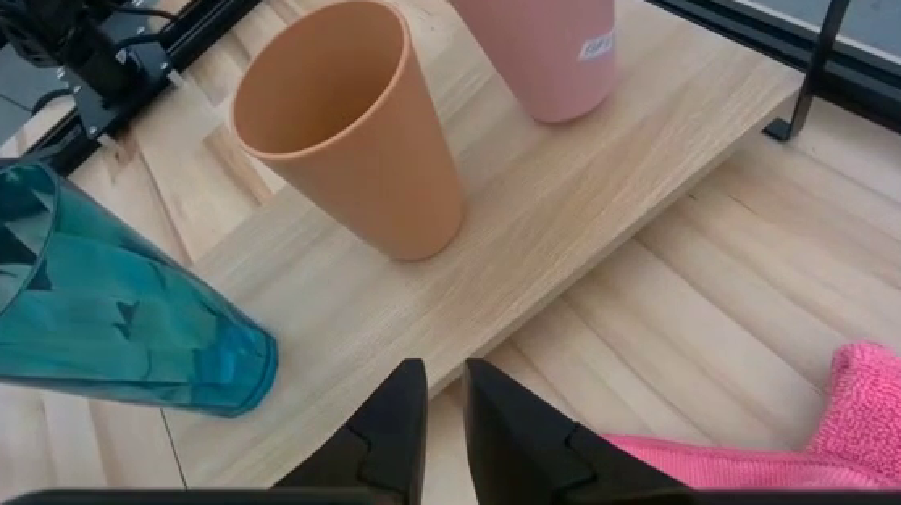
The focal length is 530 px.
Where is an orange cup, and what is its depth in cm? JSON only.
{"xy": [375, 126], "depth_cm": 20.3}
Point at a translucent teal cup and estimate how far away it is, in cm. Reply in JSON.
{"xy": [47, 304], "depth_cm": 19.0}
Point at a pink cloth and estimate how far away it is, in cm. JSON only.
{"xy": [863, 454], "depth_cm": 21.5}
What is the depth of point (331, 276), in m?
0.335
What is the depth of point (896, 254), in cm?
25.6
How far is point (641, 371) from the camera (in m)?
0.280
